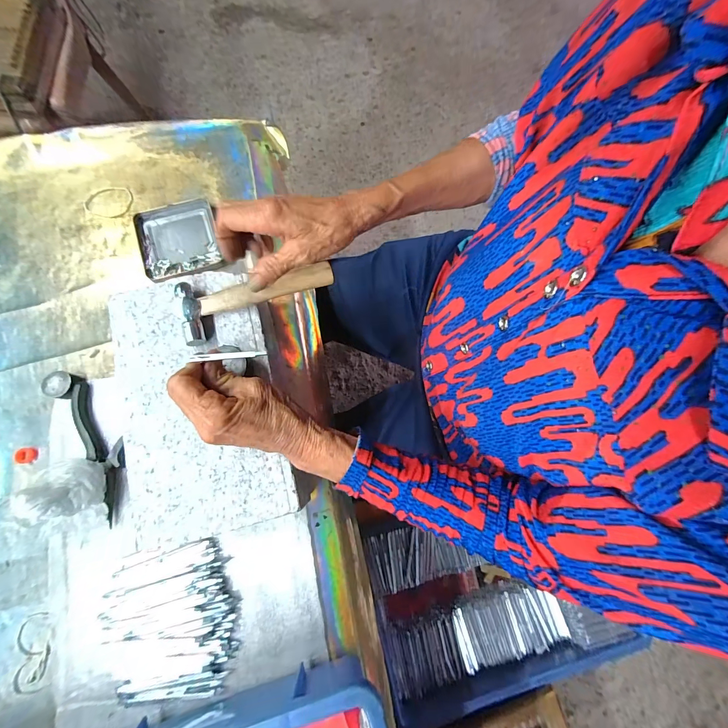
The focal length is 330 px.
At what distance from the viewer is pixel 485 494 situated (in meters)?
0.27

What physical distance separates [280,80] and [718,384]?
156.0 cm

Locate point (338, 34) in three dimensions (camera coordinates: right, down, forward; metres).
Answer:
(-0.096, -1.239, 1.224)

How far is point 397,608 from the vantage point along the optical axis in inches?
24.31

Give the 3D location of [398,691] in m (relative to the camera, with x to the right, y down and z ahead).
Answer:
(0.055, 0.521, 0.519)

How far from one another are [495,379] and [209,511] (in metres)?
0.27

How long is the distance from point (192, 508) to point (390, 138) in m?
1.25

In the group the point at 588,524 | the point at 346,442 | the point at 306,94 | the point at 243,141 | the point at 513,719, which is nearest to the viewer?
the point at 588,524

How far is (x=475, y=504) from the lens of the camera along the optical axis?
261mm

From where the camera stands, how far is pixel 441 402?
1.219 feet

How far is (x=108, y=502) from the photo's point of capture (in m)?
0.35

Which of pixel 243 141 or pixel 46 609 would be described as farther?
pixel 243 141

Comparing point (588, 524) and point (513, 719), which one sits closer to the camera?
point (588, 524)

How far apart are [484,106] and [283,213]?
1.28 meters

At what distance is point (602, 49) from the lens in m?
0.20

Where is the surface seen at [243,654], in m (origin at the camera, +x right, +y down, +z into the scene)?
(-0.122, 0.293, 0.328)

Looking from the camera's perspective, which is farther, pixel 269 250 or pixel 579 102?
pixel 269 250

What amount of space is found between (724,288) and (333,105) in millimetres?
1404

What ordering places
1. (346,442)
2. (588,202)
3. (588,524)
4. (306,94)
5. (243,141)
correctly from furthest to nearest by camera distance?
(306,94)
(243,141)
(346,442)
(588,524)
(588,202)

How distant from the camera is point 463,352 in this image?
1.032 feet

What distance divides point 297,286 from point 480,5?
172.3 cm

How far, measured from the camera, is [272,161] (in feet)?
1.54

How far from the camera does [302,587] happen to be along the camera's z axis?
0.34 m
